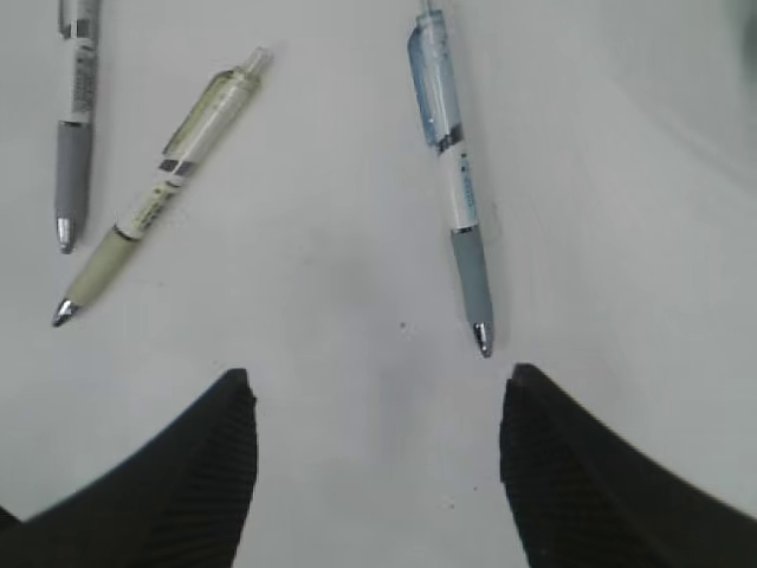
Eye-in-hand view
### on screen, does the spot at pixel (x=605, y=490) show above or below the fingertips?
Below.

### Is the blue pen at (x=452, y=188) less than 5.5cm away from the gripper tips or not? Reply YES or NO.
NO.

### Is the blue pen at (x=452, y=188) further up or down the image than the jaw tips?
Up.

